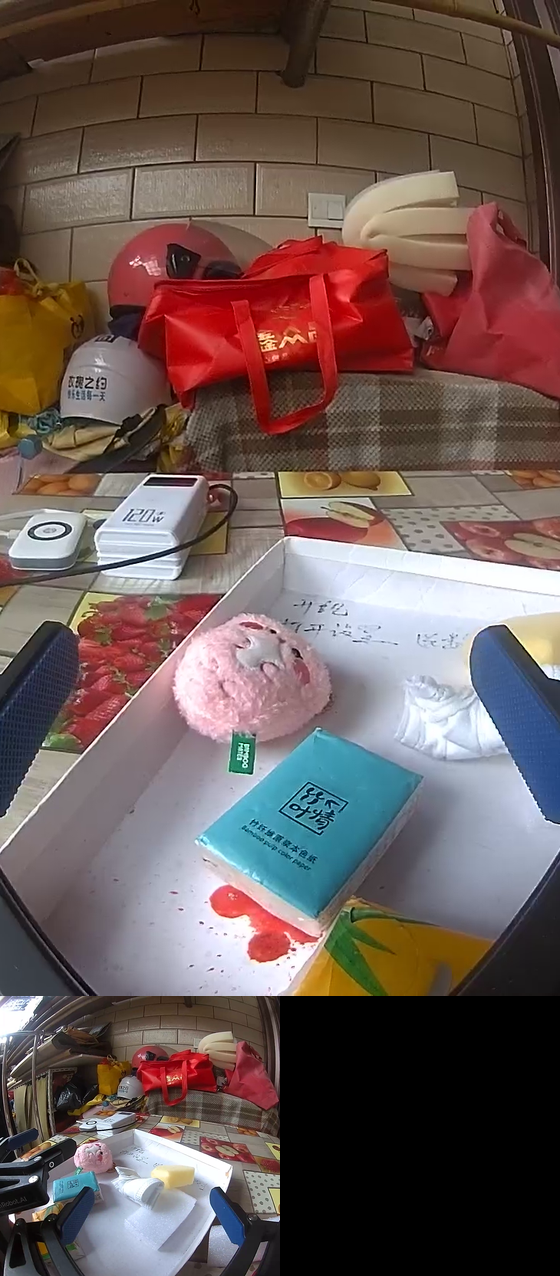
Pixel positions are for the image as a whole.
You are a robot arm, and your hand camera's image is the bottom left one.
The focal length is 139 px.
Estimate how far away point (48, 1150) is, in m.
0.094
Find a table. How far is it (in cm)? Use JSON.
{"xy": [254, 1152], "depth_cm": 33.2}
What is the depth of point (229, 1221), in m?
0.071
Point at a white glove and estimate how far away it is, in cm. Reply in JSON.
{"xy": [139, 1187], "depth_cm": 16.1}
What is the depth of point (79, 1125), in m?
0.482
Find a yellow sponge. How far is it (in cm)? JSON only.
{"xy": [173, 1175], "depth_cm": 19.3}
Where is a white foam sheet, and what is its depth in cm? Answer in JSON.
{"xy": [162, 1217], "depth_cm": 15.0}
